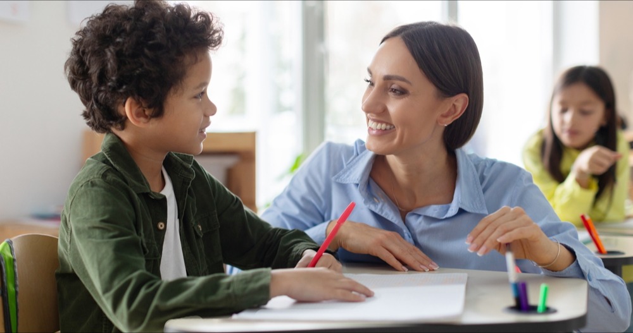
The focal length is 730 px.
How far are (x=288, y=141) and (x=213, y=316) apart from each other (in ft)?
10.4

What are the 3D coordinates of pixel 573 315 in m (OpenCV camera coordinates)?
(0.38, 0.22, 1.08)

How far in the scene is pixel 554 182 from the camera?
10.7 feet

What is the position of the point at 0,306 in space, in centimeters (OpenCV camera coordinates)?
(-55, 24, 127)

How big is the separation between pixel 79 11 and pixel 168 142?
165 centimetres

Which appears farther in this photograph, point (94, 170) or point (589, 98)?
point (589, 98)

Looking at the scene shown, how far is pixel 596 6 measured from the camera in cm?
491

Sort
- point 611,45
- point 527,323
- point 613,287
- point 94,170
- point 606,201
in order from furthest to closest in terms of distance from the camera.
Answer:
point 611,45
point 606,201
point 613,287
point 94,170
point 527,323

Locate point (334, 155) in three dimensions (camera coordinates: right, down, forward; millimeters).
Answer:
(47, -30, 1902)

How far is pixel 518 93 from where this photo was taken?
205 inches

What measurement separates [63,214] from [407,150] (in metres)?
0.80

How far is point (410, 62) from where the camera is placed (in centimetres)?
167

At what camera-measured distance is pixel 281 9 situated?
4.18 metres

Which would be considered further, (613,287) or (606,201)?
(606,201)

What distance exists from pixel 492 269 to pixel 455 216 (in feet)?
0.48

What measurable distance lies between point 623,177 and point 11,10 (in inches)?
104

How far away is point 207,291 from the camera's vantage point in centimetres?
109

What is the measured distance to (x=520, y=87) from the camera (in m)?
5.21

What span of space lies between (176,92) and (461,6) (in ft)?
12.8

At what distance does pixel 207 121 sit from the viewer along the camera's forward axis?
1428 mm

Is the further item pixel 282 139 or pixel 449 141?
pixel 282 139

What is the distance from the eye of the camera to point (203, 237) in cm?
154

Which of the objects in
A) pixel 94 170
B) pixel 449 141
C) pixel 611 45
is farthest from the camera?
pixel 611 45
